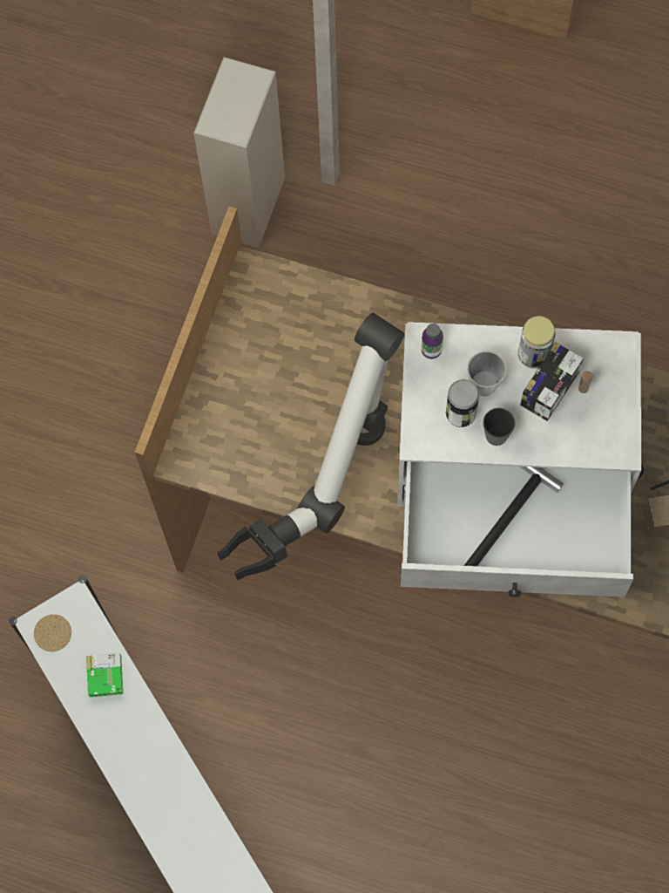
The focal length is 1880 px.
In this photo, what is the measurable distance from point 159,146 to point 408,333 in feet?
5.64

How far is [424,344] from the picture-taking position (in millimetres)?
4037

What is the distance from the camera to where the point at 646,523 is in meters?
4.31

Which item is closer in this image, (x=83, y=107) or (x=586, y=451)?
(x=586, y=451)

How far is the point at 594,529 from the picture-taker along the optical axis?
4.13m

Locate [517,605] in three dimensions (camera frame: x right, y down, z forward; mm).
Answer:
(496, 430, 5088)

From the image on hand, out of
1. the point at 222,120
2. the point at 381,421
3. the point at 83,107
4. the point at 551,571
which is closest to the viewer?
the point at 551,571

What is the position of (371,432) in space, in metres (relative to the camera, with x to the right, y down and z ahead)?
(0.086, -0.033, 4.361)

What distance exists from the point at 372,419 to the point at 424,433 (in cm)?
23.8

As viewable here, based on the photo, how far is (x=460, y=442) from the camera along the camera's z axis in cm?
403.4

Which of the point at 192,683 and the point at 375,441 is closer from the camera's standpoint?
the point at 375,441

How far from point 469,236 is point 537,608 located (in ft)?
3.67

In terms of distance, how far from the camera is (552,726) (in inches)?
195.98

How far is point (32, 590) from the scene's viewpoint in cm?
512.3

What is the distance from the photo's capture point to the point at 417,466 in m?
4.18

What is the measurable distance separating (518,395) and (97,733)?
1181 millimetres

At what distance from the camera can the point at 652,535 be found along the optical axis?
4.29m
